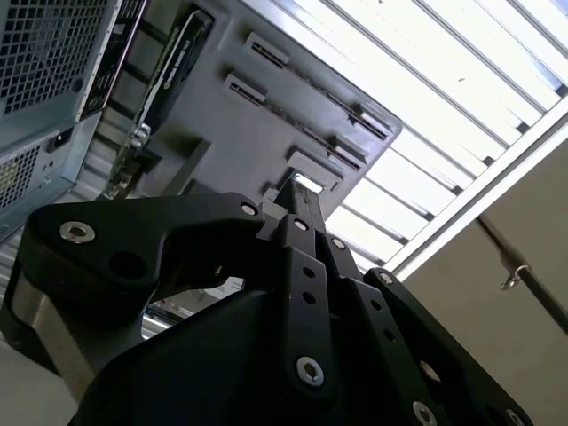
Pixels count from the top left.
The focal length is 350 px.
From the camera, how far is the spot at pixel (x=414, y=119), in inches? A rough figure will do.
13 inches
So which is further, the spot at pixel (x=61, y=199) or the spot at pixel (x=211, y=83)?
the spot at pixel (x=61, y=199)
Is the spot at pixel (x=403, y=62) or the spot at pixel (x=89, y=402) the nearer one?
the spot at pixel (x=89, y=402)
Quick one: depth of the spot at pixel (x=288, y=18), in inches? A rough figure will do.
11 inches
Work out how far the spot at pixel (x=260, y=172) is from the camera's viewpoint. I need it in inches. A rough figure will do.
14 inches
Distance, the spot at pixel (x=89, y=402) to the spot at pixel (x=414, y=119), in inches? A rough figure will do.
13 inches
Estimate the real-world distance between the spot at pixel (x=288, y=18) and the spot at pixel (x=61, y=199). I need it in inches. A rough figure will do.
12 inches
